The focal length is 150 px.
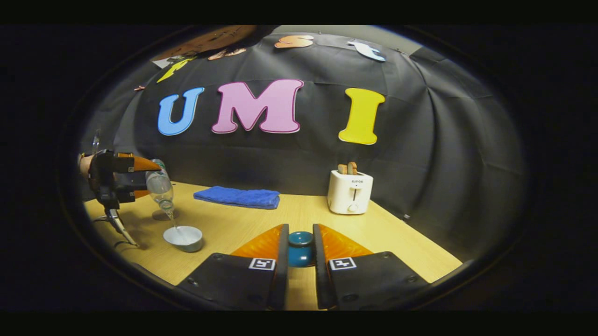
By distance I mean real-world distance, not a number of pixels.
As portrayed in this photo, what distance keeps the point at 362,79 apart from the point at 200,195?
0.942 metres

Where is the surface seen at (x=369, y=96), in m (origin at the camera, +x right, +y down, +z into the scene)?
(0.313, -0.387, 0.543)

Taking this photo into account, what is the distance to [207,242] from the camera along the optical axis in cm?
25.0

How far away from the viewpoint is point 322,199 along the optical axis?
0.650 metres

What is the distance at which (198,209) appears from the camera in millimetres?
419

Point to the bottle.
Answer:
(160, 186)

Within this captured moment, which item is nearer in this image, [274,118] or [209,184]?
[274,118]

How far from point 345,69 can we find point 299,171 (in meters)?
0.620

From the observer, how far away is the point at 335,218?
1.495 ft

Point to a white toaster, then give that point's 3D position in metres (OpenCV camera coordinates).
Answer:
[349,191], at (0.156, 0.069, 0.449)

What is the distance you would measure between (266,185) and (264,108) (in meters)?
0.400

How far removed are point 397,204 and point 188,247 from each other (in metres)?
0.842

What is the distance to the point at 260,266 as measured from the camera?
0.208 feet

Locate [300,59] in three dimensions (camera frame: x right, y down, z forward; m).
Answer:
(0.002, -0.633, 0.541)

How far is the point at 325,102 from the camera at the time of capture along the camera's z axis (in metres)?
0.578

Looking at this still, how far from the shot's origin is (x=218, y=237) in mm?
282

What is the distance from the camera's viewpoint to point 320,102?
0.580m

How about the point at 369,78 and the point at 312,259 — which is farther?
the point at 369,78

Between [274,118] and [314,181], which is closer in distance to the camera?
[274,118]

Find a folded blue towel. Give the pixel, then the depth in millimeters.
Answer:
(237,196), 570 millimeters

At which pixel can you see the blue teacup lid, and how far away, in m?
[299,249], 0.110 m
